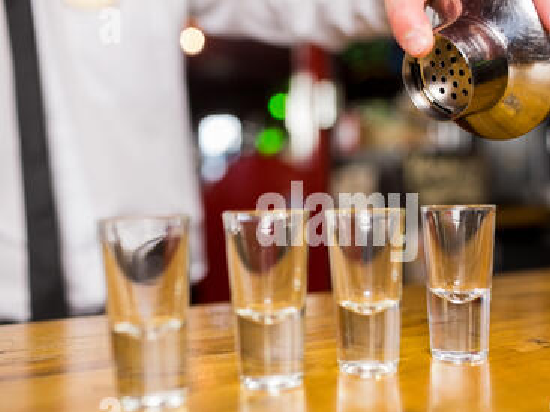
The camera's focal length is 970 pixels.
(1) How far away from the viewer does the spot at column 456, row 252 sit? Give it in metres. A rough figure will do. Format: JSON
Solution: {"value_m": 0.56}
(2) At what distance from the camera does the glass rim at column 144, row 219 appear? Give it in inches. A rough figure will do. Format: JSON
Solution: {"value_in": 19}
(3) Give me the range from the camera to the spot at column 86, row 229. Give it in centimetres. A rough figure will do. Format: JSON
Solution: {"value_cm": 92}
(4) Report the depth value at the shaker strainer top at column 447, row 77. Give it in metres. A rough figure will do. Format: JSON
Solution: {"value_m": 0.62}
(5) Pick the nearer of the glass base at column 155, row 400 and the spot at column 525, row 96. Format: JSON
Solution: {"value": "glass base at column 155, row 400"}
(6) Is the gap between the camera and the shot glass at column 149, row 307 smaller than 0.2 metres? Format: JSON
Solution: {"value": false}
